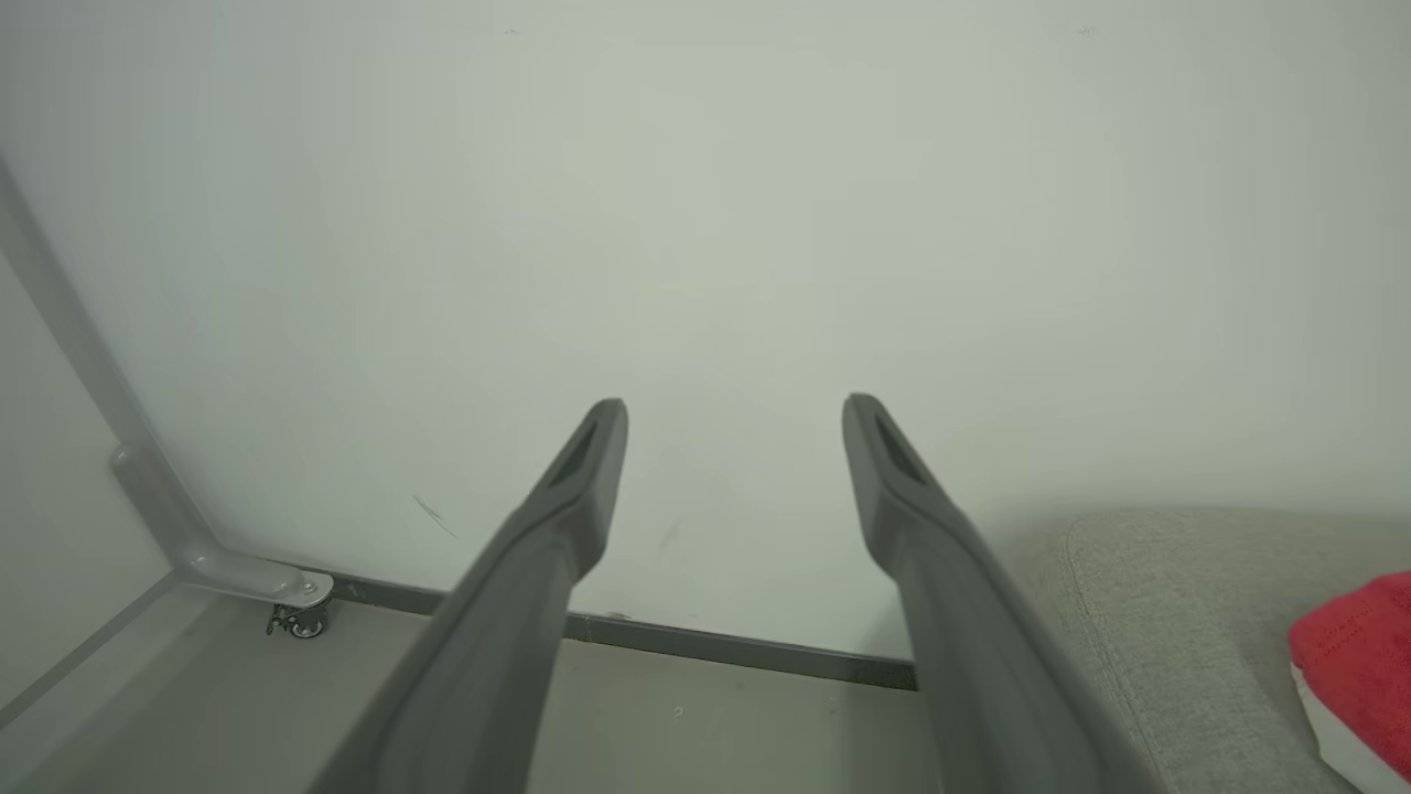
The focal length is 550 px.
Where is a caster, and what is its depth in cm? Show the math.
Position in the image: (301, 621)
Endpoints: (267, 623), (328, 619)
Size in the image = √((328 - 267)² + (623 - 619)²) = 61 px
Physical size ≈ 7.3 cm
Depth = focal length · physical size / size in the image = 550 · 7.3 / 61 = 65.8 cm
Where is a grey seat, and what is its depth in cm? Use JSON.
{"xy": [1173, 591], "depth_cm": 28.6}
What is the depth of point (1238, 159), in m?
0.286
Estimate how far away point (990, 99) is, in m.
0.297
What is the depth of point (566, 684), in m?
0.600
